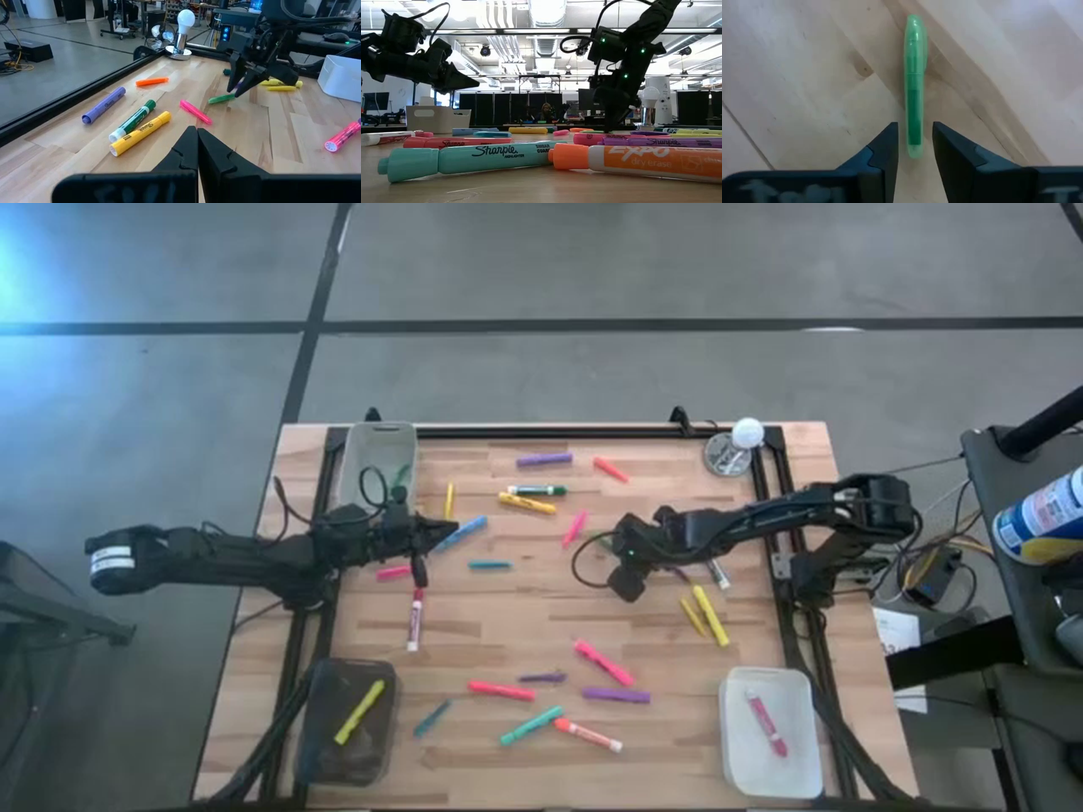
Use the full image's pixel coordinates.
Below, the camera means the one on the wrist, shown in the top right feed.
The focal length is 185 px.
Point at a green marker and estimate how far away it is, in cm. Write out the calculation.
Position in the image: (913, 84)
Edge pixels: (915, 15), (915, 158)
Size in the image = 158 − 15 = 143 px
True size ≈ 9.5 cm
Depth = focal length × true size / size in the image = 185 × 9.5 / 143 = 12.3 cm
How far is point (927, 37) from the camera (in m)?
0.128
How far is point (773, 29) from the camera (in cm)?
12.2
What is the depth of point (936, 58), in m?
0.127
